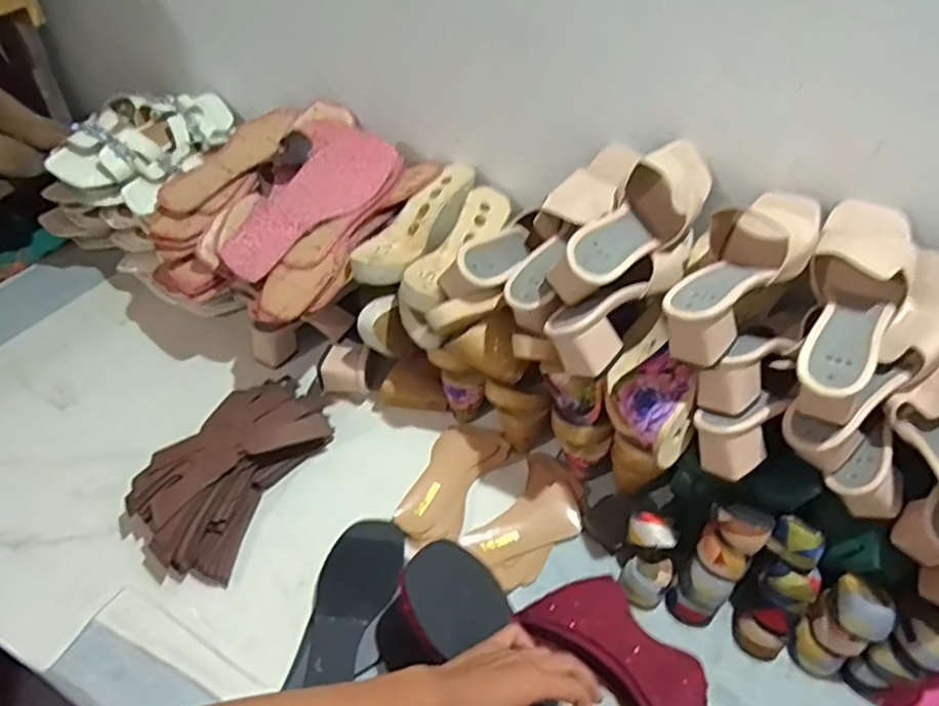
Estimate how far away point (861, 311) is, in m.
0.56
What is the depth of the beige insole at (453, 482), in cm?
77.5
